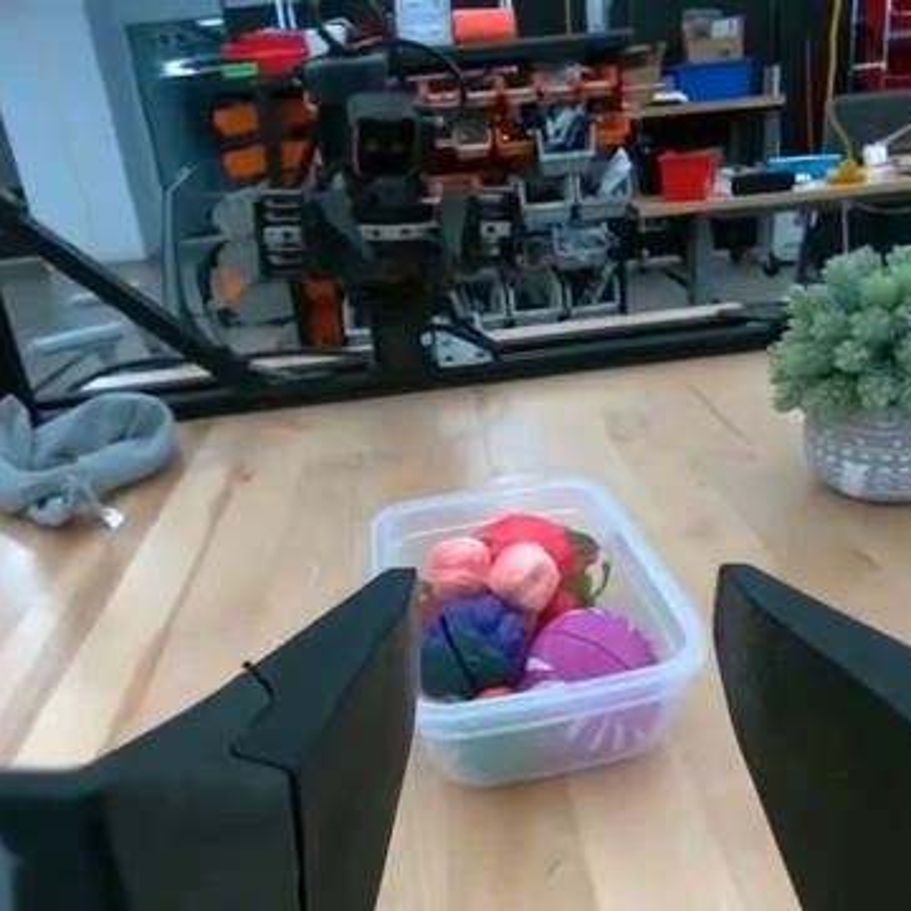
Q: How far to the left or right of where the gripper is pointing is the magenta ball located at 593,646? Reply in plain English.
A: The off-center distance of the magenta ball located at 593,646 from the gripper centerline is 1.2 in right.
